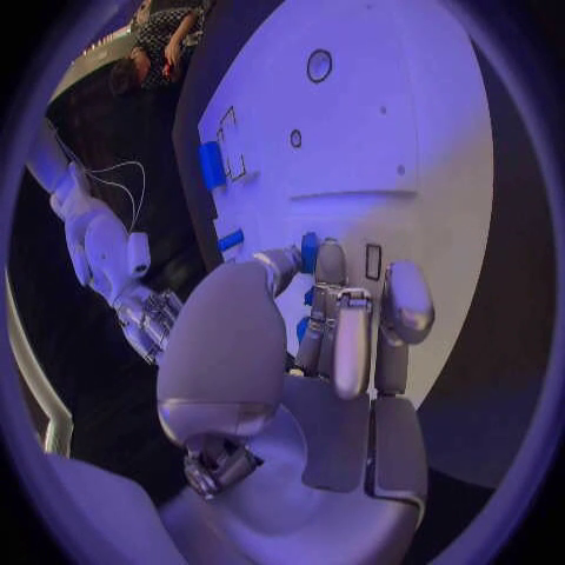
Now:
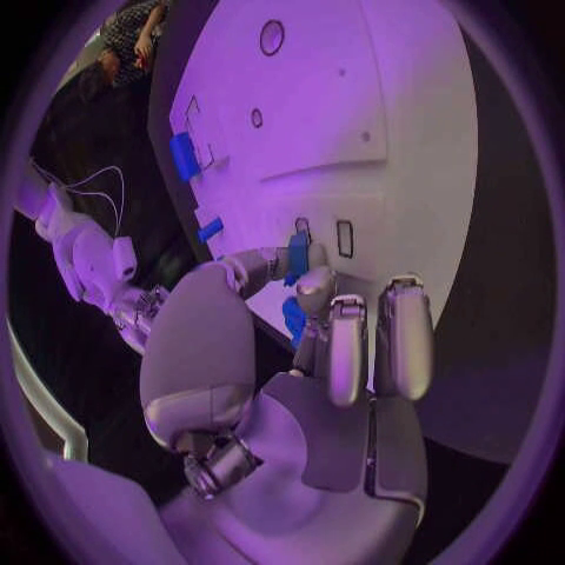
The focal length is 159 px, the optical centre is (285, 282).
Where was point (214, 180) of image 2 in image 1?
[240, 193]
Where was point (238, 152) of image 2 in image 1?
[271, 168]
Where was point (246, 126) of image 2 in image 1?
[284, 145]
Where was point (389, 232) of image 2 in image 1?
[413, 258]
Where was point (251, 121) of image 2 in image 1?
[289, 141]
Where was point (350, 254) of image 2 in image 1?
[376, 277]
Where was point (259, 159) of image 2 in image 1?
[293, 178]
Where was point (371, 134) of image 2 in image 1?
[405, 168]
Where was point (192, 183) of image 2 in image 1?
[214, 193]
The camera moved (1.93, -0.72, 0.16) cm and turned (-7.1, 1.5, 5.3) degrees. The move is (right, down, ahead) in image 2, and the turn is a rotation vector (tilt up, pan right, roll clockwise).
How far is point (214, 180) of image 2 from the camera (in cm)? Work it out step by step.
Same point in image 1: (240, 193)
Lens distortion: too large to triangulate
Estimated depth: about 19.7 cm
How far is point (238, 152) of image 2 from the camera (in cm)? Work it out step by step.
Same point in image 1: (271, 168)
Lens distortion: too large to triangulate
Estimated depth: about 13.8 cm
